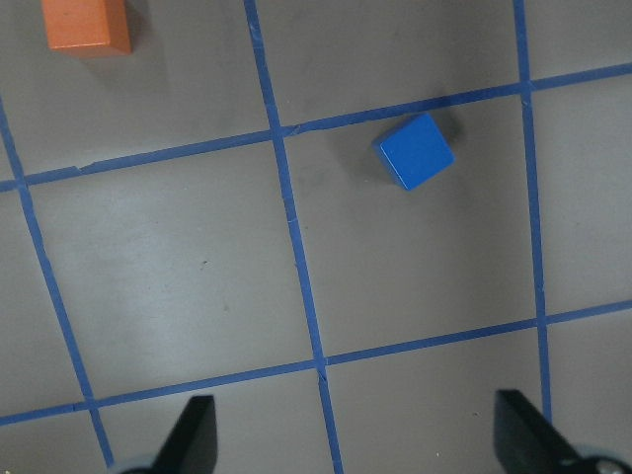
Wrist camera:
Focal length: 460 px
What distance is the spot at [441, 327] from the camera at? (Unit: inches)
About 19.0 in.
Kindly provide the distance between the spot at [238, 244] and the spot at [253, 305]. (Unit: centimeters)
Looks like 6.6 cm.
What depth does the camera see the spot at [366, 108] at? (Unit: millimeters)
About 429 mm.
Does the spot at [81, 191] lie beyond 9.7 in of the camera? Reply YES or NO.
YES
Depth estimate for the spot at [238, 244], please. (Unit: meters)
Approximately 0.454 m.
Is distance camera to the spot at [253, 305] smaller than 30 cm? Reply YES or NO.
NO
